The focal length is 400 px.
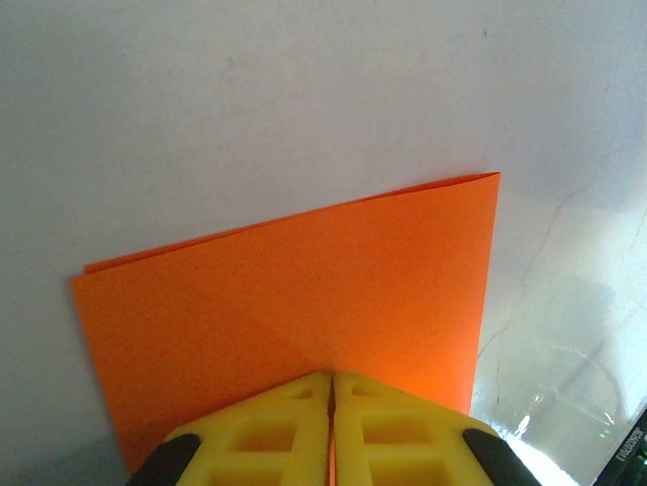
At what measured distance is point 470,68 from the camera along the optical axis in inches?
3.70

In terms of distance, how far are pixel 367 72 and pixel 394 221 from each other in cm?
3.3

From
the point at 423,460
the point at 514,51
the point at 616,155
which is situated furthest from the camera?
the point at 616,155

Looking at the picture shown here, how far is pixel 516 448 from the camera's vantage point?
18.6 cm

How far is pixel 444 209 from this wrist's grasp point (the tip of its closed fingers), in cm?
5.3

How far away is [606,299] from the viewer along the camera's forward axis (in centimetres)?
20.7

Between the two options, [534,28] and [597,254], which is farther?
[597,254]

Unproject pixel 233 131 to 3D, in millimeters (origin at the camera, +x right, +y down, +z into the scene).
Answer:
(-15, -18, 64)

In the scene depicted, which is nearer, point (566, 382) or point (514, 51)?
point (514, 51)

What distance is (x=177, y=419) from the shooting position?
72mm

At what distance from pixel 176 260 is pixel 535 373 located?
17.0 centimetres

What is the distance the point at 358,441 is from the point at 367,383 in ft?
0.07

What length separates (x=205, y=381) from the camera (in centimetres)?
7.3

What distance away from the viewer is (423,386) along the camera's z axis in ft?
0.39

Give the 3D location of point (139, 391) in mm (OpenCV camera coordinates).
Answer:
(-31, 25, 66)

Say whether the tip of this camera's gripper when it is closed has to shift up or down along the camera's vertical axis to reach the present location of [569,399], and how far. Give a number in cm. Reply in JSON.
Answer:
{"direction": "down", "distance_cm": 5.2}

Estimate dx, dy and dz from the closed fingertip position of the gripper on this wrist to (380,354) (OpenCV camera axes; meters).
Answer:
(0.013, -0.006, 0.008)

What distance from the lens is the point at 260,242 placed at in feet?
0.24

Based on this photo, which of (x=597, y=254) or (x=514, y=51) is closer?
(x=514, y=51)

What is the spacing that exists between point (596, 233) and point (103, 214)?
0.19 metres

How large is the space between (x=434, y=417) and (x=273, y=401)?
0.03m

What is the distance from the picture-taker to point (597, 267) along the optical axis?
0.609 feet

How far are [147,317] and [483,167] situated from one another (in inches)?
3.57

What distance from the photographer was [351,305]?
91 mm

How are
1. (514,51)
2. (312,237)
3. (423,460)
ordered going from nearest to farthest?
(423,460) → (312,237) → (514,51)

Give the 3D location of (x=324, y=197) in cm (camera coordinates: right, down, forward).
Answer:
(0.0, -0.9, 7.8)

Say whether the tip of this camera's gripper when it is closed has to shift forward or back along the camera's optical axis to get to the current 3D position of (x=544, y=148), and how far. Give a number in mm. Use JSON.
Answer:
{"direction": "forward", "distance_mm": 32}
